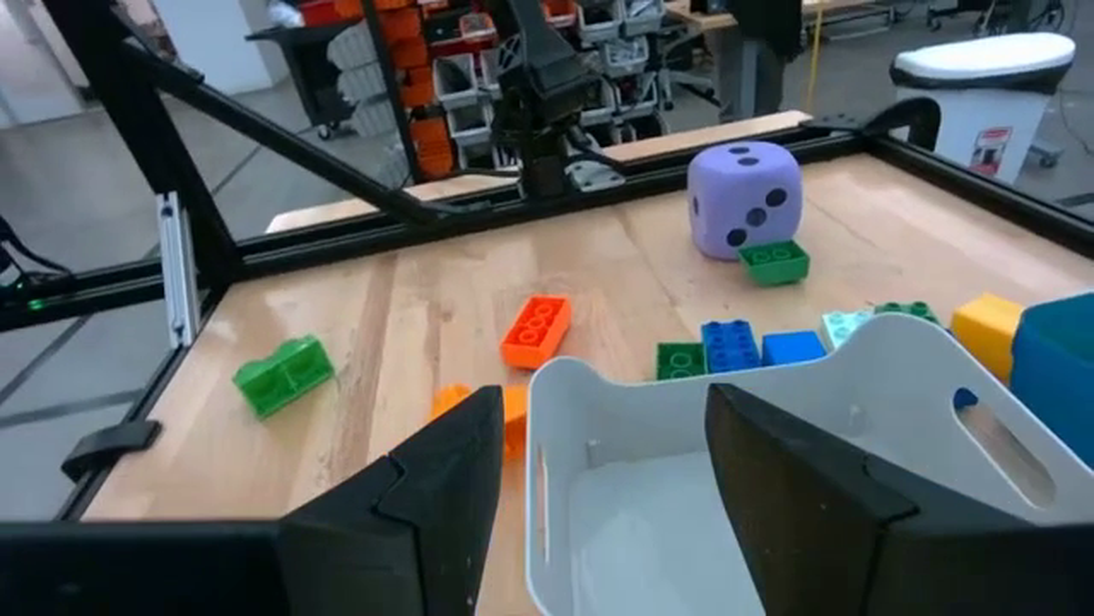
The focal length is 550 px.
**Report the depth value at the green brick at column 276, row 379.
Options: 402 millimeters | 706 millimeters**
402 millimeters

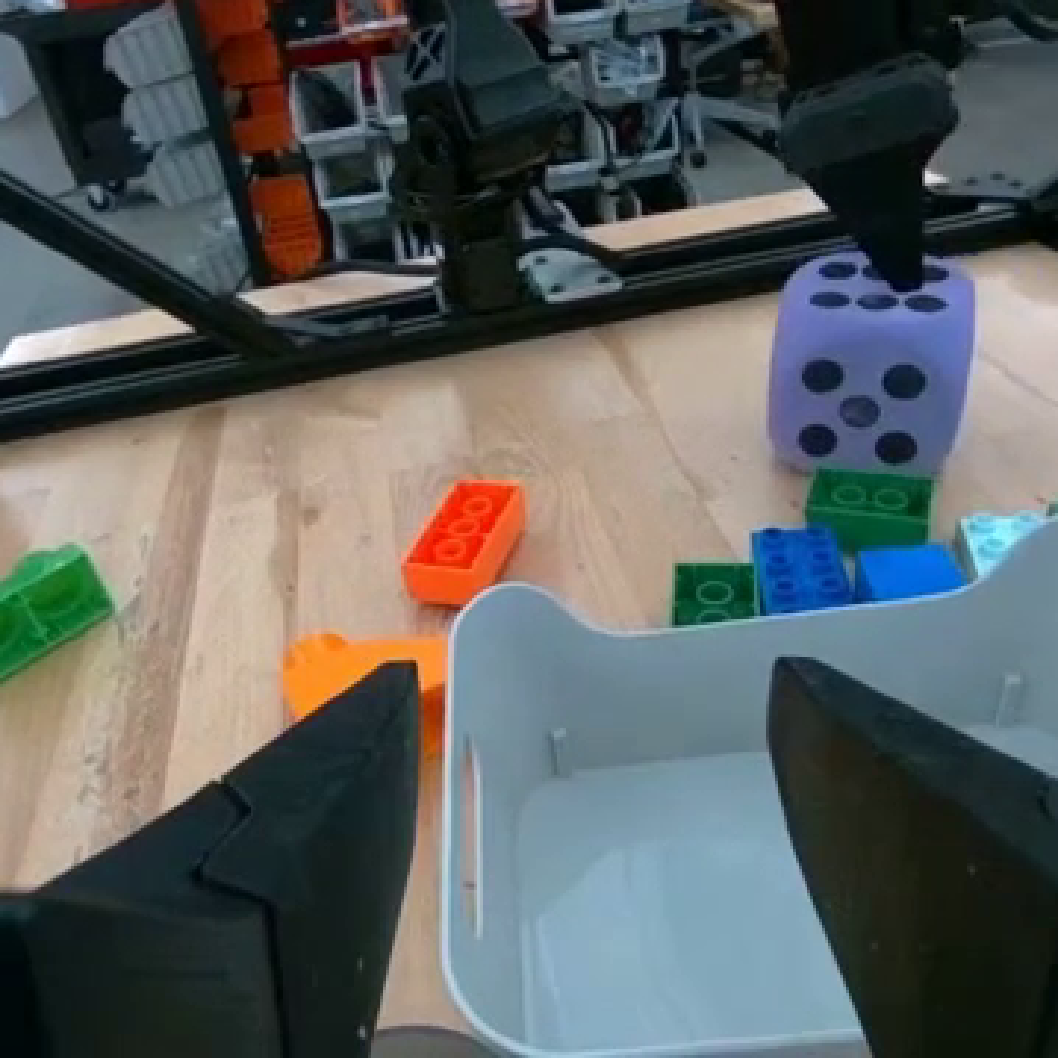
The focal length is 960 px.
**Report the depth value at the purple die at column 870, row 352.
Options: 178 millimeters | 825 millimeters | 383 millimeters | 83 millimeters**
383 millimeters

